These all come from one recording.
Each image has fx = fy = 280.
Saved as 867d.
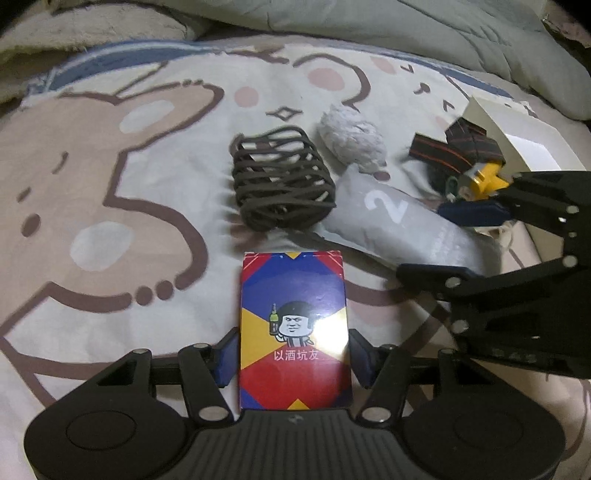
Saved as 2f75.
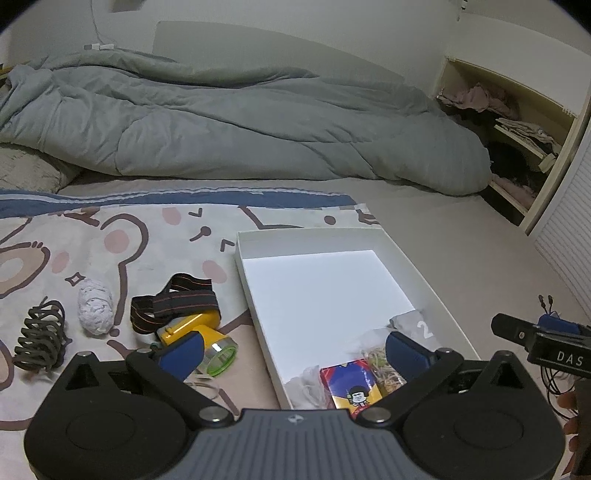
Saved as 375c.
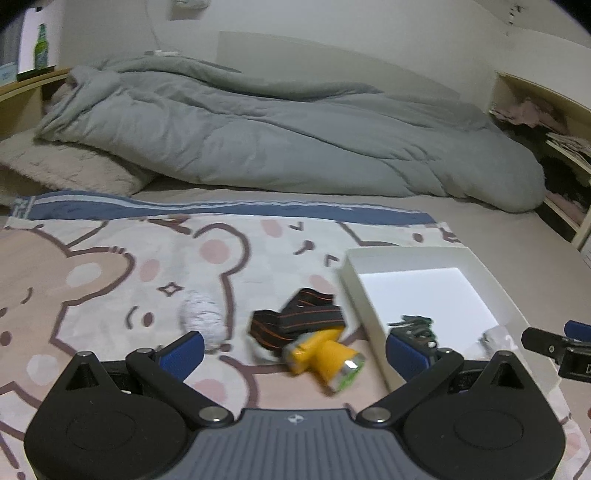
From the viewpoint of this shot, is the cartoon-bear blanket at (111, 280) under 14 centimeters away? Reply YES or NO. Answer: NO
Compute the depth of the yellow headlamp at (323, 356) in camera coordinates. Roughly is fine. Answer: ~28 centimeters
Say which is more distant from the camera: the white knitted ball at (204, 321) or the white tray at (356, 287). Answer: The white tray
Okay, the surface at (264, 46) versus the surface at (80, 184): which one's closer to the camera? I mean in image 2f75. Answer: The surface at (80, 184)
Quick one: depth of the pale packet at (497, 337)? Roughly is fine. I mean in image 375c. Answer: ~34 centimeters
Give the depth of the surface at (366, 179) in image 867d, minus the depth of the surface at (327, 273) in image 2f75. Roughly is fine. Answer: -26 centimeters
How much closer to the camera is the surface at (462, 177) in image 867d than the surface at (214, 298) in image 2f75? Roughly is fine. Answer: 10 centimeters
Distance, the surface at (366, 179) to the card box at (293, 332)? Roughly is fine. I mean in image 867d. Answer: ~12 centimeters
